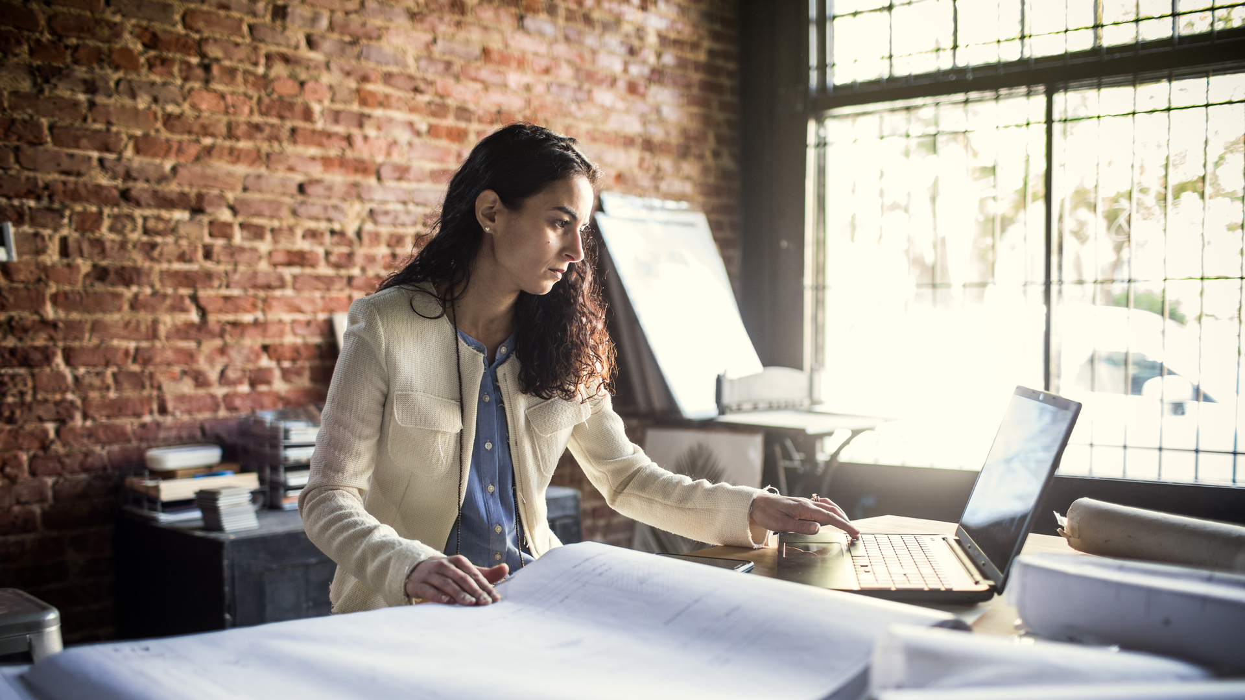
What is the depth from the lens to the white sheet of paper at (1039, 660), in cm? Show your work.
Opposite edges: (870, 686), (1209, 673)
Physical size parallel to the image plane ≈ 22.0 cm
Size in pixels = √((1209 - 870)² + (686 - 673)²) = 339 px
Focal length ≈ 930 px
Depth = focal length · physical size / size in pixels = 930 · 22.0 / 339 = 60.4 cm
